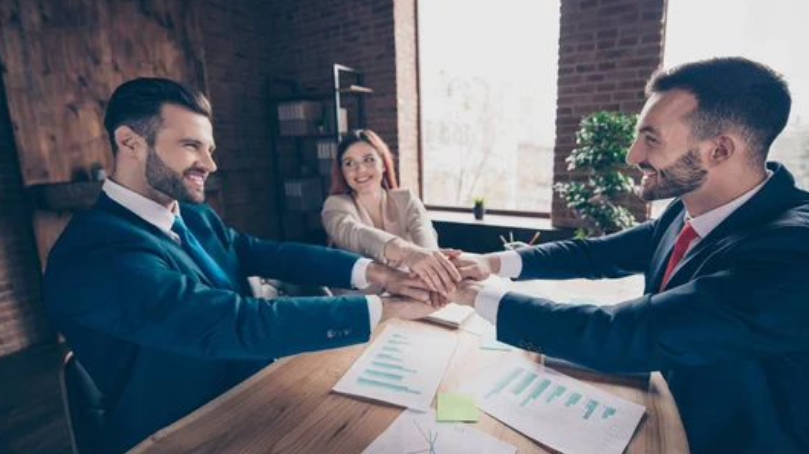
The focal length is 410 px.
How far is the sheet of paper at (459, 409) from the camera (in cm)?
96.7
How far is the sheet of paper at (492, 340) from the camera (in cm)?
127.8
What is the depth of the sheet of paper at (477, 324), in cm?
140.8
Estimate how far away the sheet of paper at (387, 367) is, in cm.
115.3
